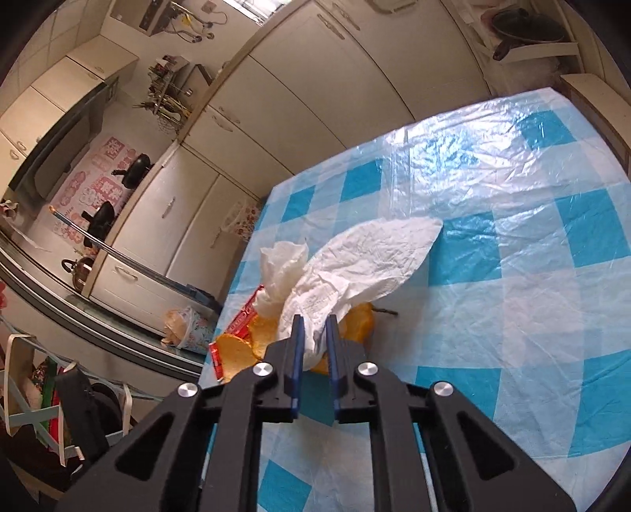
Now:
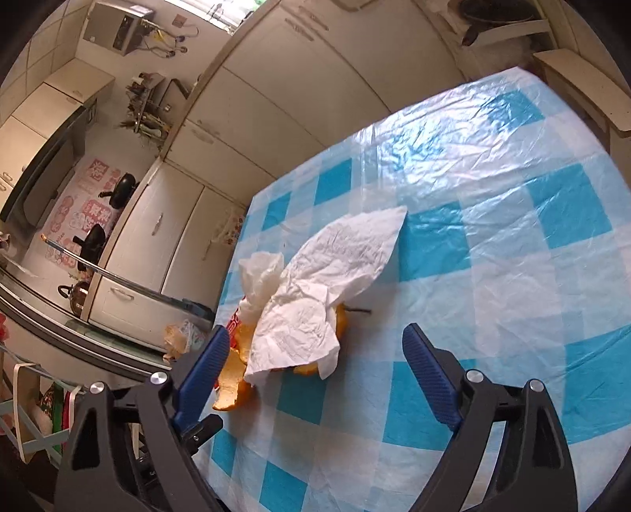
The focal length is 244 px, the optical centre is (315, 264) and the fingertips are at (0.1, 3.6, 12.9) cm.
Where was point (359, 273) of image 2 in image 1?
[385, 275]
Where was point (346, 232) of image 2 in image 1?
[378, 235]
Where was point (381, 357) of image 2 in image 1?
[405, 360]
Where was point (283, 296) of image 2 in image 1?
[303, 286]
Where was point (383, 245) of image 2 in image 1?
[415, 252]
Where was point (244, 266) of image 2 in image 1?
[266, 255]
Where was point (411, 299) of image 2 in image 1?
[440, 304]
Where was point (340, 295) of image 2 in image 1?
[361, 293]
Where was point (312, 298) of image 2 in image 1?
[334, 291]
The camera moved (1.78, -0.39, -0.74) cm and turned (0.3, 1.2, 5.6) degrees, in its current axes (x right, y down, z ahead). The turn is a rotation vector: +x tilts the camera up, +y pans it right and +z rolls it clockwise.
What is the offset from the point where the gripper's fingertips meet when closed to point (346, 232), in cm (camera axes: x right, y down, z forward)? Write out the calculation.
In image 1: (378, 235)
Lens distortion: too large to triangulate
Depth by eye ≈ 19.4 cm
Right of the camera = (x - centre x) · depth / focal length = (346 - 315) · 19.4 / 244 = 2.5 cm
Down from the camera = (y - centre y) · depth / focal length = (232 - 264) · 19.4 / 244 = -2.5 cm
Offset = (right, down, depth) - fingertips = (2.5, -2.5, 19.4) - (0.1, 3.6, 12.9) = (2.4, -6.1, 6.5) cm
Would closing now pinch that exact spot? no
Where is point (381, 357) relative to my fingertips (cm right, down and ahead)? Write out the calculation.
In image 1: (405, 360)
Lens distortion: too large to triangulate
Depth by eye ≈ 15.2 cm
Right of the camera ≈ 4.4 cm
Down from the camera ≈ 6.3 cm
Offset = (right, down, depth) - fingertips = (4.4, 6.3, 15.2) - (0.1, 3.6, 12.9) = (4.3, 2.7, 2.3) cm
Would closing now pinch that exact spot? no
